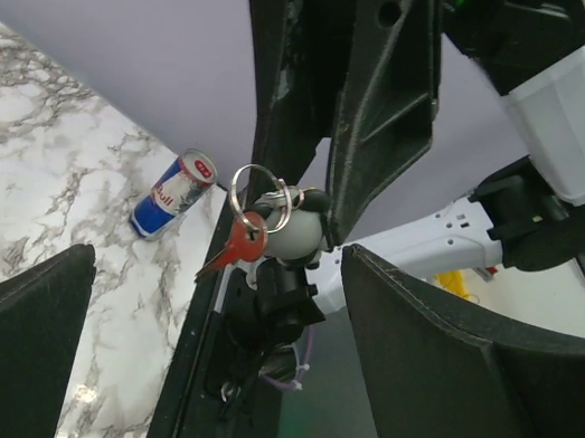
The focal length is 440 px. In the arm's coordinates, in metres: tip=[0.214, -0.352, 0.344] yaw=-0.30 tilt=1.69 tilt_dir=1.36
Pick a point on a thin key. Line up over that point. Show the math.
Thin key: at (245, 245)
Where the gripper would land: (215, 256)
Offset right in the image ≈ 0.002 m
Offset up in the image ≈ -0.004 m
Image right, in the arm's axes = (cos(yaw), sin(yaw)) = (cos(-0.30), sin(-0.30)) = (0.955, -0.296)
Image up, in the arm's axes = (-sin(yaw), cos(yaw)) = (0.296, 0.955)
Move = offset right * image right + offset up * image up = 0.002 * (0.955, -0.296) + (-0.004) * (0.296, 0.955) = (0.001, -0.004) m
Goal = tip + move = (0.214, -0.352) + (0.001, -0.004) = (0.215, -0.356) m
Length of the move = sqrt(0.001^2 + (-0.004)^2) = 0.004 m
Lined up to begin with (within 0.02 m)? 0.004 < 0.02, so yes
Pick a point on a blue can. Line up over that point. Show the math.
Blue can: at (190, 175)
Where the gripper would land: (215, 256)
Offset right in the image ≈ 0.084 m (measured in the arm's xy plane; from this camera angle, the point appears left of the landing spot)
Offset up in the image ≈ 0.294 m
Image right, in the arm's axes = (cos(yaw), sin(yaw)) = (cos(-0.30), sin(-0.30)) = (0.955, -0.296)
Image up, in the arm's axes = (-sin(yaw), cos(yaw)) = (0.296, 0.955)
Move = offset right * image right + offset up * image up = 0.084 * (0.955, -0.296) + 0.294 * (0.296, 0.955) = (0.167, 0.256) m
Goal = tip + move = (0.214, -0.352) + (0.167, 0.256) = (0.381, -0.096) m
Length of the move = sqrt(0.167^2 + 0.256^2) = 0.306 m
Lined up to begin with (within 0.02 m)? 0.306 >= 0.02, so no
